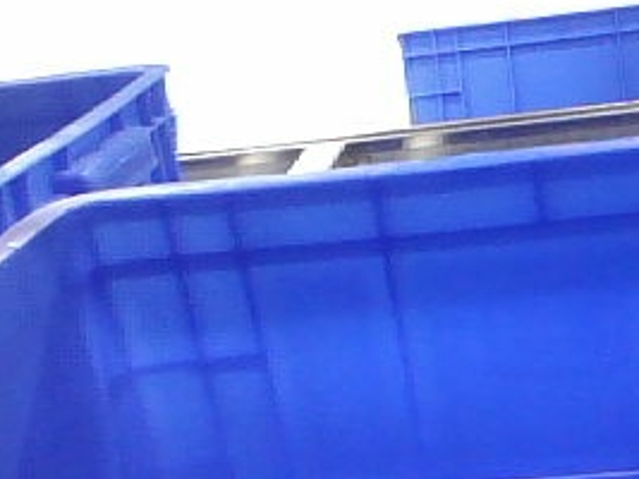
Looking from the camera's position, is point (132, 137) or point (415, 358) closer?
point (415, 358)

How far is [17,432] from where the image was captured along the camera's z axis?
1.527 ft

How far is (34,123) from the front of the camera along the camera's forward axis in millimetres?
901

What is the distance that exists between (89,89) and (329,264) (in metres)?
0.42

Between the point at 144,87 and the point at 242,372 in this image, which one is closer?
the point at 242,372

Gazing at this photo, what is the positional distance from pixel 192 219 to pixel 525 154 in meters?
0.15

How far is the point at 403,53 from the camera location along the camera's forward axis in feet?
5.18

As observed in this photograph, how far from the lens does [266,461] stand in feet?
1.84

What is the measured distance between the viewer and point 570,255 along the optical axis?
1.641 ft

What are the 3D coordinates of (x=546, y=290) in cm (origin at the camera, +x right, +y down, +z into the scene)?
(9.9, 2.2, 50.7)

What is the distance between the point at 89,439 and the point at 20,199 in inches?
5.96

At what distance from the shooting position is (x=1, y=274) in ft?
1.56

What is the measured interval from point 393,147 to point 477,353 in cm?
70.6

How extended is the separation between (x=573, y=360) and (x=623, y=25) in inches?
43.15

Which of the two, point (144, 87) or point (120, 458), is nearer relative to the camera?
point (120, 458)

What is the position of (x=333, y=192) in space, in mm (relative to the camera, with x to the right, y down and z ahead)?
(6, -20, 512)

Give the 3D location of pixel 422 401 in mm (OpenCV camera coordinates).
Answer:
(46, 74, 535)

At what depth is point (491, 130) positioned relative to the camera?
1.18 metres

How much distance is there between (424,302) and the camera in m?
0.52

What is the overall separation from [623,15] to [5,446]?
123.5 cm

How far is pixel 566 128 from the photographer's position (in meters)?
1.17
